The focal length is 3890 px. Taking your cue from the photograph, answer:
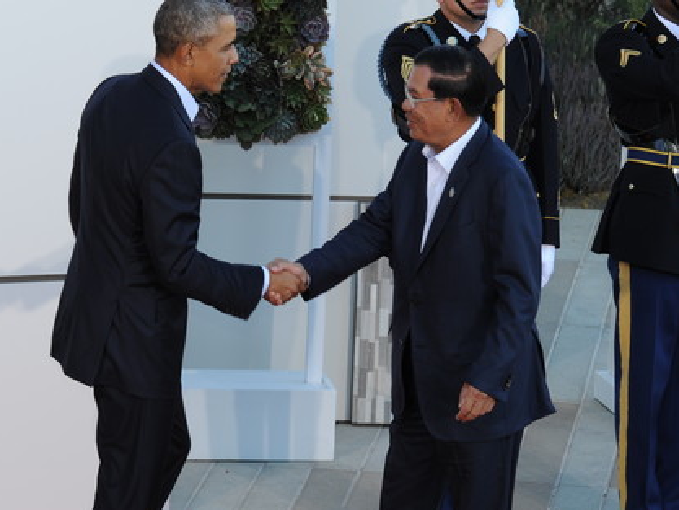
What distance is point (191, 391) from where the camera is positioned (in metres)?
13.2

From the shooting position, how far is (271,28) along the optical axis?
505 inches

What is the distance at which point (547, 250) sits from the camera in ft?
36.7

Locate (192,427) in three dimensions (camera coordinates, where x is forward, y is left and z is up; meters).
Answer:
(13.19, 0.50, -0.59)

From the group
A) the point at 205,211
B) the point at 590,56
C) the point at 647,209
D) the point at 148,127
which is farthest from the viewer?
the point at 590,56

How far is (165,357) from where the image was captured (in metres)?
8.85

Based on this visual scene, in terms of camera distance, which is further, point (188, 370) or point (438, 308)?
point (188, 370)

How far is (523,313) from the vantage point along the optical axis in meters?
8.80

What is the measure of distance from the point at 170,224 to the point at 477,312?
2.78 feet

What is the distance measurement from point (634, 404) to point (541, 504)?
993 millimetres

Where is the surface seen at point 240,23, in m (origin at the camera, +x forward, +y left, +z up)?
(12.65, 0.32, 0.75)

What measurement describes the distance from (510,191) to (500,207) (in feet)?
0.16

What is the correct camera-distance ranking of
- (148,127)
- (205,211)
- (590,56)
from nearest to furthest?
(148,127)
(205,211)
(590,56)

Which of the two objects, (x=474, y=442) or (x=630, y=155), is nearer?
(x=474, y=442)

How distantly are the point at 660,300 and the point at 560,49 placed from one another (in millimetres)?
13722

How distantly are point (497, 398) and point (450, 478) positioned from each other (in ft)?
1.61

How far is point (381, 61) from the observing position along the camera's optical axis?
11219 millimetres

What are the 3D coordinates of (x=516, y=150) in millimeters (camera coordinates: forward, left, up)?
(11090, -504, 296)

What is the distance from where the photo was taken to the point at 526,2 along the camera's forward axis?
90.8 feet

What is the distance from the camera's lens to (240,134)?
42.4ft

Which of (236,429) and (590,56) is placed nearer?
(236,429)

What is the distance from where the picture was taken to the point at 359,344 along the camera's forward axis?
1403 cm

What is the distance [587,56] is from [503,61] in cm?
1407
